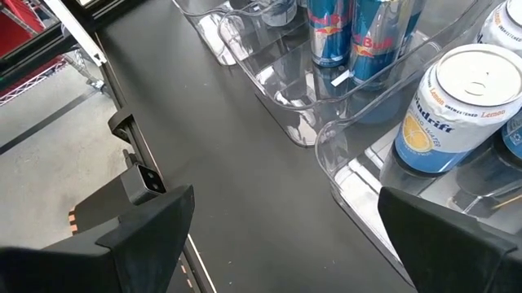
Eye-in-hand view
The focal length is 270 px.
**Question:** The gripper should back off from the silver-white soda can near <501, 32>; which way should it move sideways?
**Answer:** Left.

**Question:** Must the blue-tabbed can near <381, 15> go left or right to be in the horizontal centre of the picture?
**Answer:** Left.

